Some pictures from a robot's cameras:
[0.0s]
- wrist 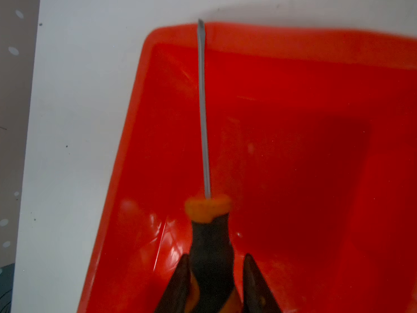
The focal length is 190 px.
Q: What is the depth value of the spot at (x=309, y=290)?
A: 0.114 m.
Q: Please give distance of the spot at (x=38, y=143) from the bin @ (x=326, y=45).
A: 0.285 m.
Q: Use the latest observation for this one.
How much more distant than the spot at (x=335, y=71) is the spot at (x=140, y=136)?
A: 0.030 m.
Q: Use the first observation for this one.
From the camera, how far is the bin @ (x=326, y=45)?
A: 0.068 m.
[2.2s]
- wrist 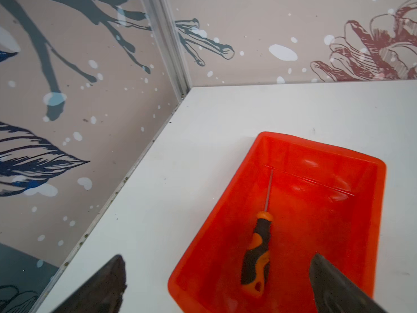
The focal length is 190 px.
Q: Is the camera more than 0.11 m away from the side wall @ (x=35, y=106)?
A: Yep.
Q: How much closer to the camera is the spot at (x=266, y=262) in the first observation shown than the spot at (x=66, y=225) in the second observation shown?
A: 0.191 m.
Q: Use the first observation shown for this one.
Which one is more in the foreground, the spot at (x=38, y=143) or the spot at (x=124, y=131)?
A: The spot at (x=124, y=131).
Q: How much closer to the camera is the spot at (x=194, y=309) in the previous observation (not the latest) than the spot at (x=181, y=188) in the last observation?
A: 0.232 m.
